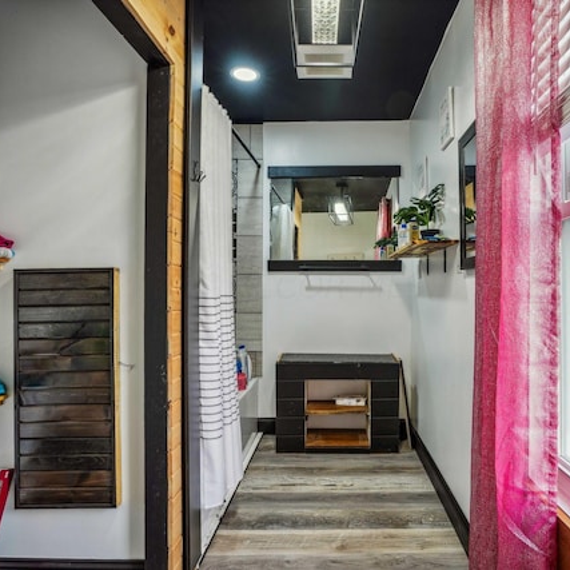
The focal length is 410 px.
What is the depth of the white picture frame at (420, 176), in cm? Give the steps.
Edges: (420, 158), (422, 194)
Real size ≈ 24.7 cm
Size in pixels = √((422 - 420)² + (194 - 158)²) = 36 px
Depth = focal length × real size / size in pixels = 410 × 24.7 / 36 = 281.3 cm
